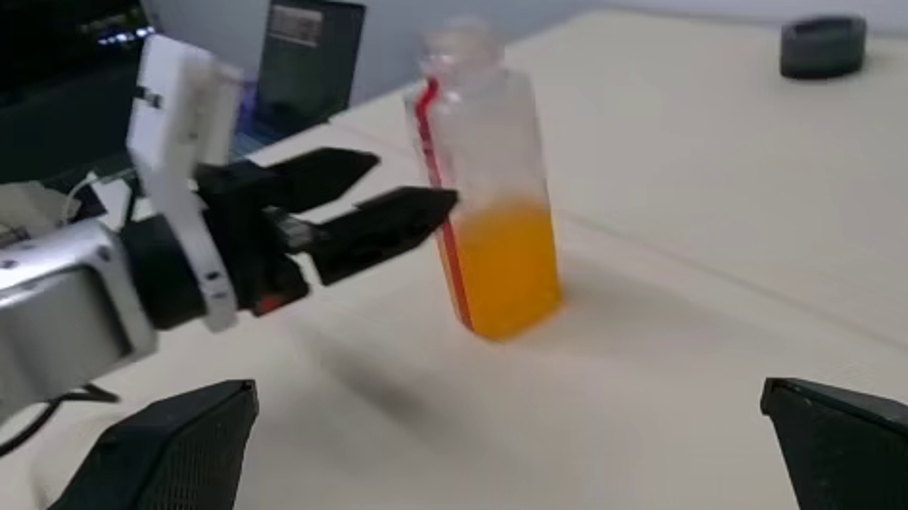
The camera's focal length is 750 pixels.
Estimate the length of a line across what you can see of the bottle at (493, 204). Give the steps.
True span ≈ 16.2 cm
Edge pixels: (451, 21), (523, 331)
Span in the image = √((523 - 451)² + (331 - 21)²) = 318 px
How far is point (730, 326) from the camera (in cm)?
37.2
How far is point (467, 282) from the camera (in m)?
0.392
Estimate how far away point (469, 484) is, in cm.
32.2
